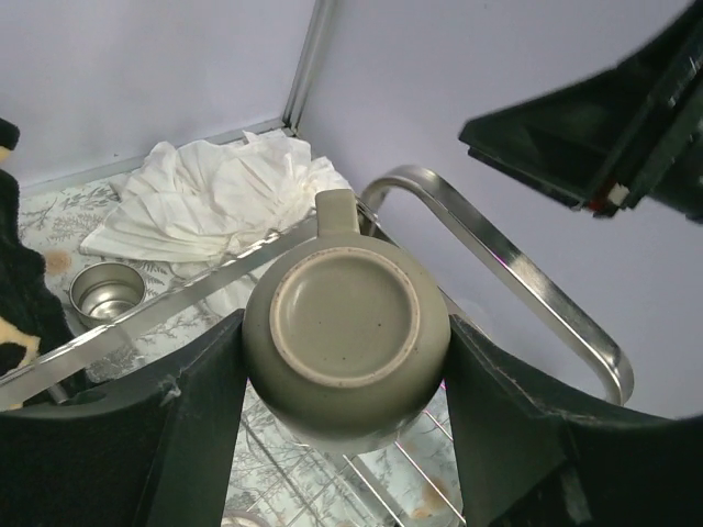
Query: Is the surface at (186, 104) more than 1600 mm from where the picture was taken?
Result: no
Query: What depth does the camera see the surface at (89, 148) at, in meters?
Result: approx. 0.643 m
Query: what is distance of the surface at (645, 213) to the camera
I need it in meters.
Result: approx. 0.535 m
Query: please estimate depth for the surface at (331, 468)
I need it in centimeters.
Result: approx. 54.1 cm
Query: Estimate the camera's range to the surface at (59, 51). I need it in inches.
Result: approx. 20.1 in
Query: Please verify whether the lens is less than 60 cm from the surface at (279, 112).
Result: no
